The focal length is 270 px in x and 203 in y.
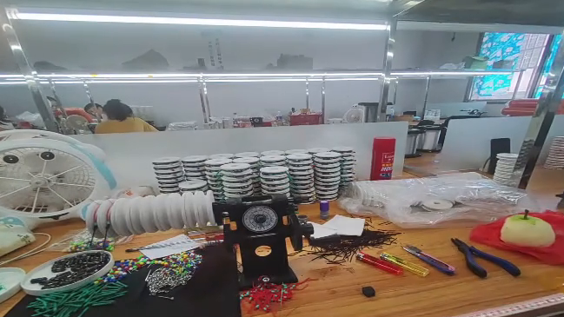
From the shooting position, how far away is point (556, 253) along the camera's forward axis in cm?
42.0

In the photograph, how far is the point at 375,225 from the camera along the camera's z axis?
580mm

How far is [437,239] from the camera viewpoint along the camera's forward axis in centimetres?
50.2

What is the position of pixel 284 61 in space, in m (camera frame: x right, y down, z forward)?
(0.033, -1.307, 2.964)

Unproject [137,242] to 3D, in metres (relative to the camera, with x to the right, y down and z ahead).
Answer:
(-0.295, 0.232, 0.551)

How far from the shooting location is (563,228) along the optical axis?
476mm

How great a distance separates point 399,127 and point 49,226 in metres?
0.993

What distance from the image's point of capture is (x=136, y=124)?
2.258 meters

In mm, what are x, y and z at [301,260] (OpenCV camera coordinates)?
(35, 239, 457)

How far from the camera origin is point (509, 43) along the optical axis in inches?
157.65

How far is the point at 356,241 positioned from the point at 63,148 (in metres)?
0.688

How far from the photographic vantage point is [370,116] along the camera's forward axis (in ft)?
4.398

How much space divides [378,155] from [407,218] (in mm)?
345

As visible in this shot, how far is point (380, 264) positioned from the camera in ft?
1.394

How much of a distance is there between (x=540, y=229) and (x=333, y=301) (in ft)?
1.327

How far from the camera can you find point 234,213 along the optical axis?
40.8cm
